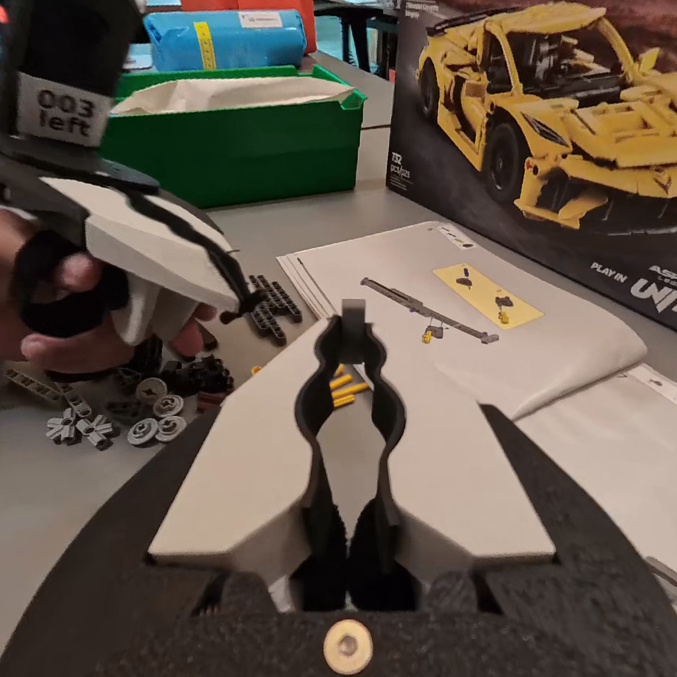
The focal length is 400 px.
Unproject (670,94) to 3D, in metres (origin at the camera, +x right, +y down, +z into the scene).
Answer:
(0.222, -0.161, 0.271)

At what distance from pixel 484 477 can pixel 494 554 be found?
0.016 meters

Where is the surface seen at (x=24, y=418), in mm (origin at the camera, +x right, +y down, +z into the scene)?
(-198, 52, 263)

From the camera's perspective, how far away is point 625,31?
282mm

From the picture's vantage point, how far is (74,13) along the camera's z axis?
0.194m

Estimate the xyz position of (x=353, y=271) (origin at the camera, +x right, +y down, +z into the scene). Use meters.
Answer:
(0.016, -0.061, 0.386)

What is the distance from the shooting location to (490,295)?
34.8 centimetres

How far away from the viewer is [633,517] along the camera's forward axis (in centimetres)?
19.5

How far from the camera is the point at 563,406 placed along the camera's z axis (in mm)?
252

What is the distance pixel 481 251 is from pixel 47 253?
14.14 inches

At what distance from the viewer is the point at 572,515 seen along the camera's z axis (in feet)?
0.215

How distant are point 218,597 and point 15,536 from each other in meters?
0.214

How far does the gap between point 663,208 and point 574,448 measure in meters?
0.199

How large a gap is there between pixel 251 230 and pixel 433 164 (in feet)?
0.703

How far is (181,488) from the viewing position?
74mm

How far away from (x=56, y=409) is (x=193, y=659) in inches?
10.90

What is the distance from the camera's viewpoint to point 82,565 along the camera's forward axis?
62 millimetres

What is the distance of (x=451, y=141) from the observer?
1.412 feet
